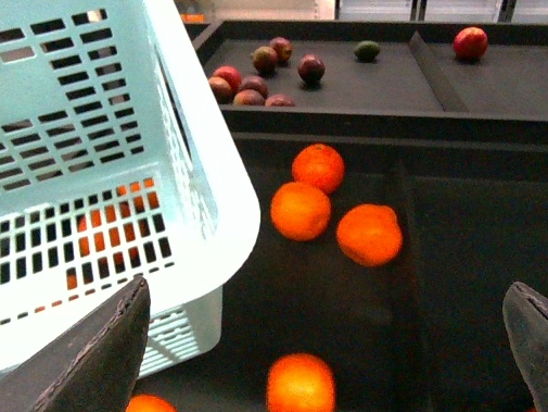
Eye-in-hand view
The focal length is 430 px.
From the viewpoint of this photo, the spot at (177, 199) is 42.0 cm away.
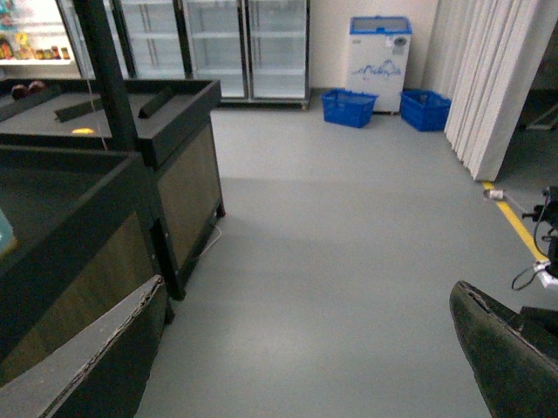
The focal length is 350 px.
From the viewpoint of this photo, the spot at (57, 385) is 6.1 cm away.
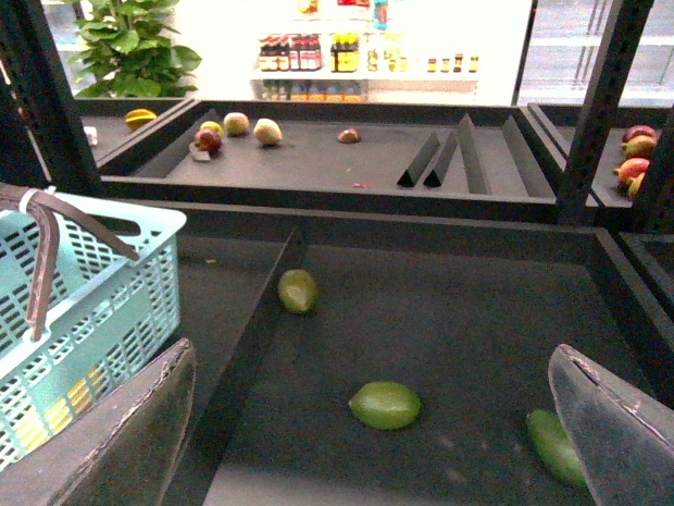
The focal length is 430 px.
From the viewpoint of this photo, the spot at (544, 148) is 116.2 cm away.
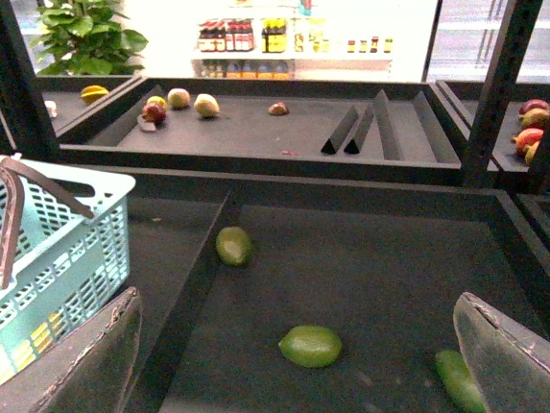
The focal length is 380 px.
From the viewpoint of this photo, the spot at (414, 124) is 132.8 cm away.
